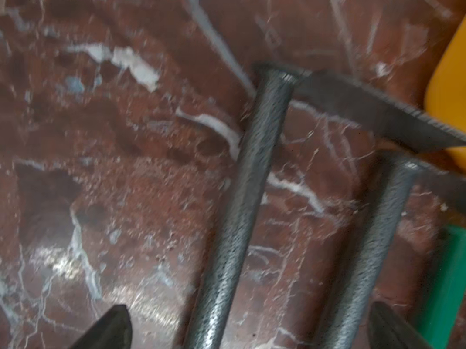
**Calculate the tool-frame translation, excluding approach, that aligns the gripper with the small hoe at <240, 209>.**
Left 0.5 cm, down 2.0 cm.

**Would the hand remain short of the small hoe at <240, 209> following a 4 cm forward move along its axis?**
Yes.

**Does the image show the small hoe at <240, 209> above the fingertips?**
Yes.

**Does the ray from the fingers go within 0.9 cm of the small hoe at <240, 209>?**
No.

